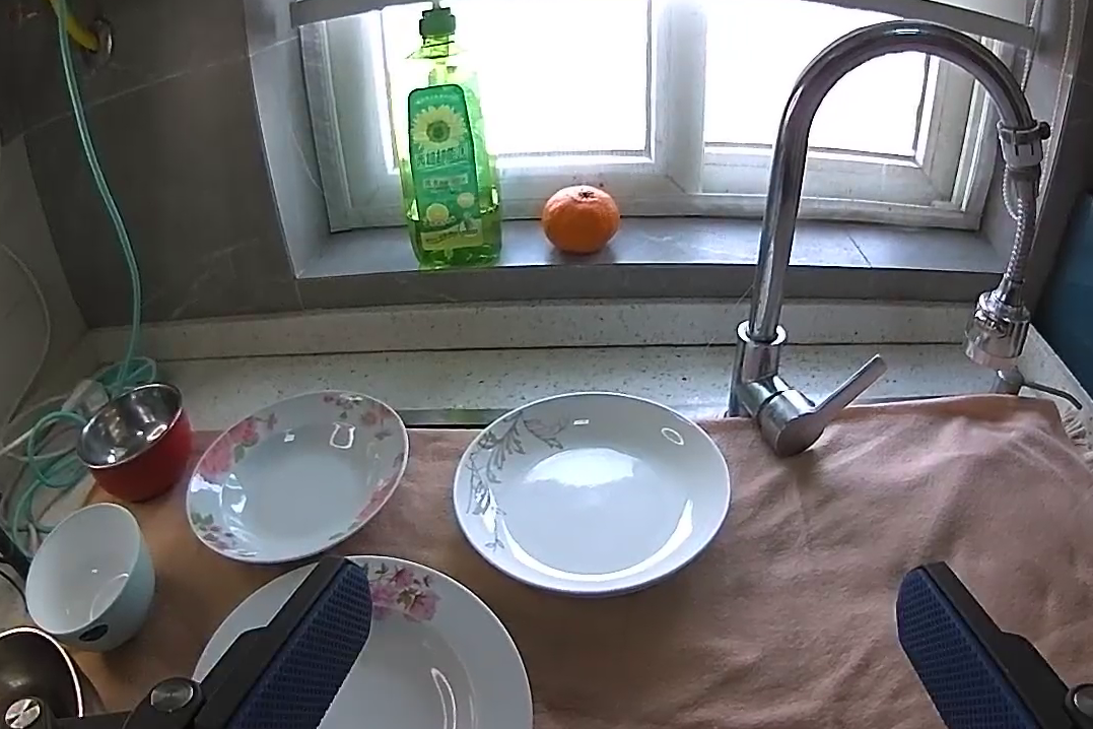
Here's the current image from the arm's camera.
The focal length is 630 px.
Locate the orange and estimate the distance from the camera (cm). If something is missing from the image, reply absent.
(578, 220), 58 centimeters
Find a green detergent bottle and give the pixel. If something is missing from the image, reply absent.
(451, 164)
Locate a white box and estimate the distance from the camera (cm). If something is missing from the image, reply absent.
absent
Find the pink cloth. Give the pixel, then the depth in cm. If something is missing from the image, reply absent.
(832, 692), 31 centimeters
